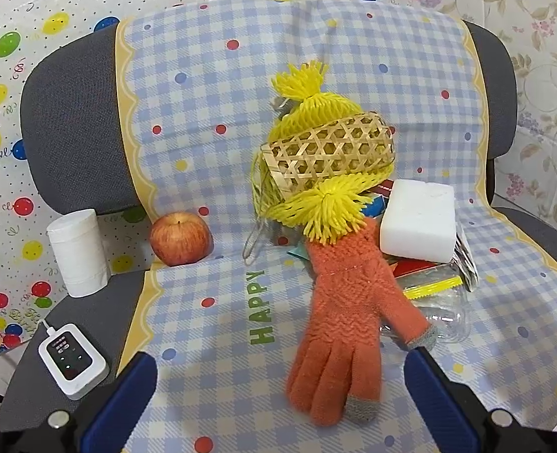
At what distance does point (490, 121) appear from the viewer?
1.432 feet

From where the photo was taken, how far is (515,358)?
0.210 meters

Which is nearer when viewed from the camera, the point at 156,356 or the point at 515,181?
the point at 156,356

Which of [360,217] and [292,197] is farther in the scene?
[292,197]

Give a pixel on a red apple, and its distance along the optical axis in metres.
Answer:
(181, 245), 0.382 metres

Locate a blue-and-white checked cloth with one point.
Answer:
[231, 433]

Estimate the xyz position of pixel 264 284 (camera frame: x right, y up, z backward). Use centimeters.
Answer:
(-1.6, -6.5, -34.3)

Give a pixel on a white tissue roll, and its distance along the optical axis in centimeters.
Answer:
(78,252), 34.2 centimeters

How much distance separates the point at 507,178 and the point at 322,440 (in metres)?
0.708

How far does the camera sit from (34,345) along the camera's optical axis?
0.897ft

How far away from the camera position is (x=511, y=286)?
0.976 ft

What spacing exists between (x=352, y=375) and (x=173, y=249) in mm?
271

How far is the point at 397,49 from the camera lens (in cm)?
39.4

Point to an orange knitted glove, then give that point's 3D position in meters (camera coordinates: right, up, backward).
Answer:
[341, 333], at (0.052, -0.087, -0.239)

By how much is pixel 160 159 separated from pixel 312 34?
267mm

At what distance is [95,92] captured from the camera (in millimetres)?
336

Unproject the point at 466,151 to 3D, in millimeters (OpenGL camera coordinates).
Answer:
(326, 143, -459)

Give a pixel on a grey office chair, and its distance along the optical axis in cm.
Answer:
(71, 132), 34.3 cm

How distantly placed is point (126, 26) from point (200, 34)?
0.375ft

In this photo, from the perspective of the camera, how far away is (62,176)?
0.358 meters

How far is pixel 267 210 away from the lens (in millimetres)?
347
